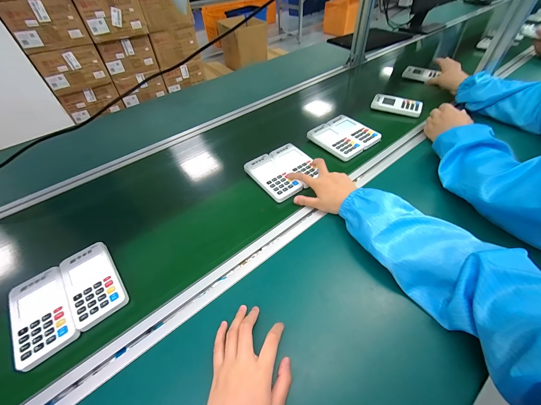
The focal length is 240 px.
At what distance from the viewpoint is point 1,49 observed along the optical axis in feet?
4.279

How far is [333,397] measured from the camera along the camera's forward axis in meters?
0.347

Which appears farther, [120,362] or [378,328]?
[378,328]

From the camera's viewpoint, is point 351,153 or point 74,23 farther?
point 74,23

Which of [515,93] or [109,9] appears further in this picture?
[109,9]

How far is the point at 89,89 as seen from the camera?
1335 millimetres

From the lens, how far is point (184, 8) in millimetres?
278

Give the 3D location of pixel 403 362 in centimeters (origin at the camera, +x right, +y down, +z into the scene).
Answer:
(19.3, 23.2, 34.4)

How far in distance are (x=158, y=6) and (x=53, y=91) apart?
725 millimetres

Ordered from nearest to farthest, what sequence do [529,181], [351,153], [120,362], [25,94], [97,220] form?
[120,362], [529,181], [351,153], [25,94], [97,220]

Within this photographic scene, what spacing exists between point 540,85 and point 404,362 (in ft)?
2.373

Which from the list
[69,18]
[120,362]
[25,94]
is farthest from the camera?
[25,94]

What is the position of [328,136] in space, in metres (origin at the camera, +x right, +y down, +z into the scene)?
(0.149, -0.169, 0.609)

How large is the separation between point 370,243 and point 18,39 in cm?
167.5

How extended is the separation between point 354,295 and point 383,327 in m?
0.060

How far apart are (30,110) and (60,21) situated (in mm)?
648

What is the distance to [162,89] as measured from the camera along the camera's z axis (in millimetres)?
1546

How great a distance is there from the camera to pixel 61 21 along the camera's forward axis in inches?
44.08

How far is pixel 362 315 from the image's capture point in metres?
0.388

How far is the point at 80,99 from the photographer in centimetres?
135.0

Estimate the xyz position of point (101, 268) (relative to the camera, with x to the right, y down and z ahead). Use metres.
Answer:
(-0.280, 0.110, 0.393)

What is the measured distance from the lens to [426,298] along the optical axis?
0.339 meters

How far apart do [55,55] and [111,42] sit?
268 mm
